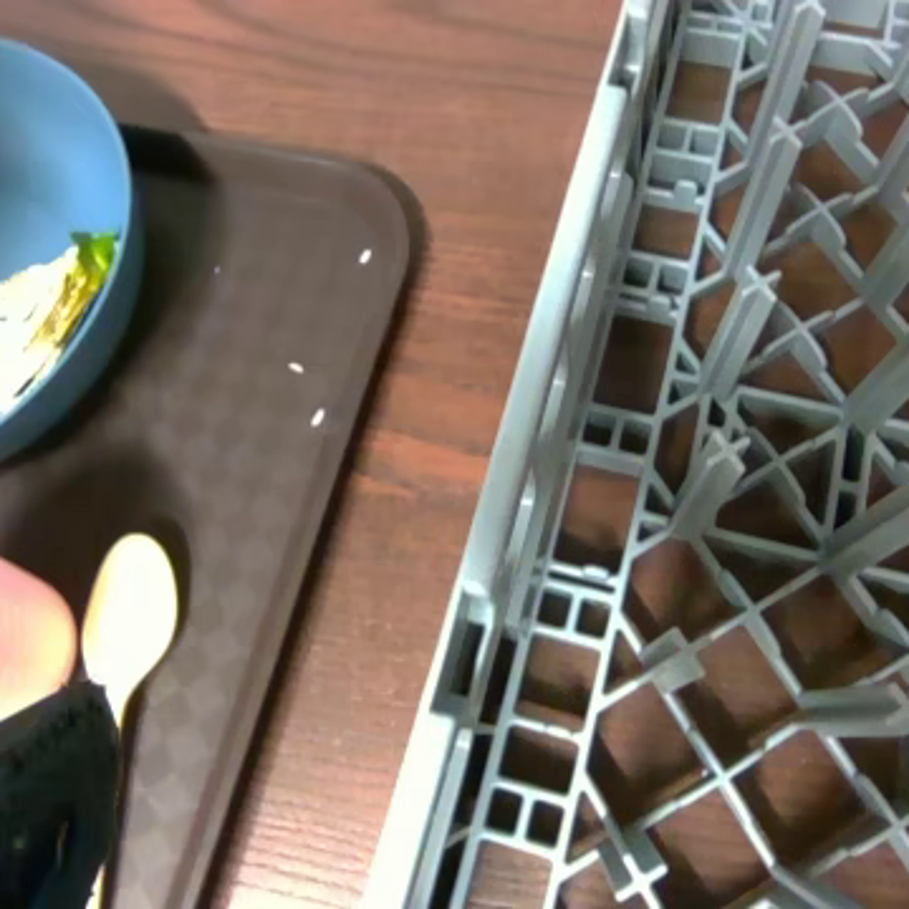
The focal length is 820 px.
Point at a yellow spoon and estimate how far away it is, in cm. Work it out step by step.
Position in the image: (127, 632)
Endpoints: (86, 616), (168, 643)
Apparent size = √((168 - 86)² + (643 - 616)²) = 86 px
Actual size ≈ 3.2 cm
Depth = focal length · actual size / apparent size = 820 · 3.2 / 86 = 30.5 cm
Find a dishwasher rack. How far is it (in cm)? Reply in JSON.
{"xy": [842, 364], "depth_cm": 31.1}
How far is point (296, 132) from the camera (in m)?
0.375
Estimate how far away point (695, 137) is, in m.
0.341
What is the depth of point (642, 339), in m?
0.322
